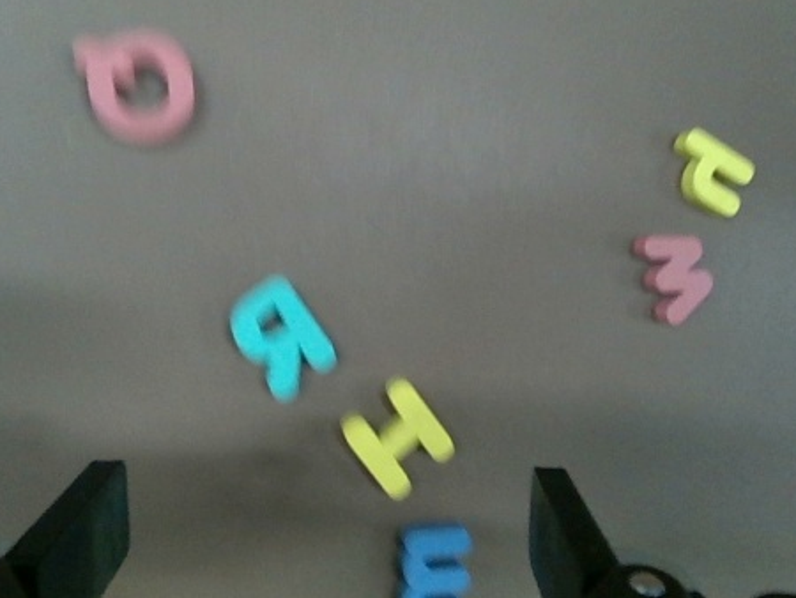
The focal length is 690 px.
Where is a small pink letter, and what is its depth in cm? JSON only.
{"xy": [110, 61], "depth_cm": 21.9}
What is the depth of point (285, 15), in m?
0.238
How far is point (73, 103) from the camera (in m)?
0.223
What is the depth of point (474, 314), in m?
0.255
